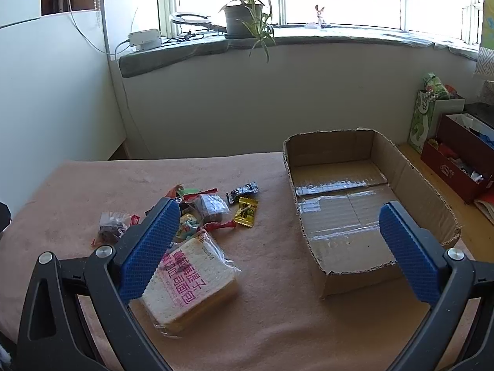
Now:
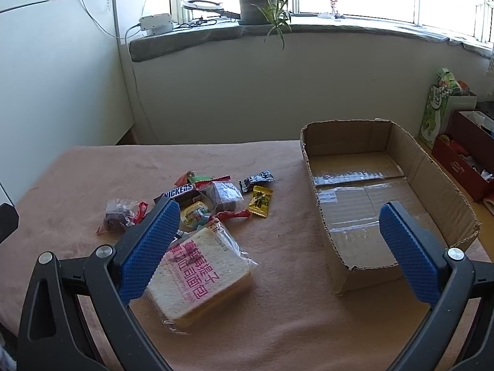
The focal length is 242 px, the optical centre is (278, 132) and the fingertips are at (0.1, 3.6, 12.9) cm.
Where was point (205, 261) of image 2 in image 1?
[193, 269]
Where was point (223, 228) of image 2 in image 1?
[210, 238]
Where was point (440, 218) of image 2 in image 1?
[423, 222]
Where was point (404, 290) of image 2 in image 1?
[387, 293]
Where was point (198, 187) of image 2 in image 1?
[187, 200]
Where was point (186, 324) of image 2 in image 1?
[177, 328]
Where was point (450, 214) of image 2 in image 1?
[433, 218]
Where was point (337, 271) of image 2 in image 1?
[318, 277]
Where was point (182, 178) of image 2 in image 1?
[172, 191]
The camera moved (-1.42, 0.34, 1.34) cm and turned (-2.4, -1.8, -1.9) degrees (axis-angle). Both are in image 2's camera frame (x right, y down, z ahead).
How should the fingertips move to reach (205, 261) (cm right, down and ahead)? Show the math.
Match in image 1: (193, 269)
Lens distortion: too large to triangulate
Estimated depth ≈ 19.8 cm
Right of the camera ≈ -6.9 cm
Down from the camera ≈ 12.4 cm
Offset = (right, down, depth) - fingertips = (-6.9, 12.4, 19.8) - (0.1, 3.6, 12.9) = (-7.0, 8.8, 6.9) cm
Between the fingers? no
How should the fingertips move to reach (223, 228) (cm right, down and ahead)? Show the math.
Match in image 1: (210, 238)
Lens distortion: too large to triangulate
Estimated depth ≈ 23.7 cm
Right of the camera ≈ -5.8 cm
Down from the camera ≈ 10.2 cm
Offset = (right, down, depth) - fingertips = (-5.8, 10.2, 23.7) - (0.1, 3.6, 12.9) = (-5.9, 6.6, 10.8) cm
Between the fingers? no
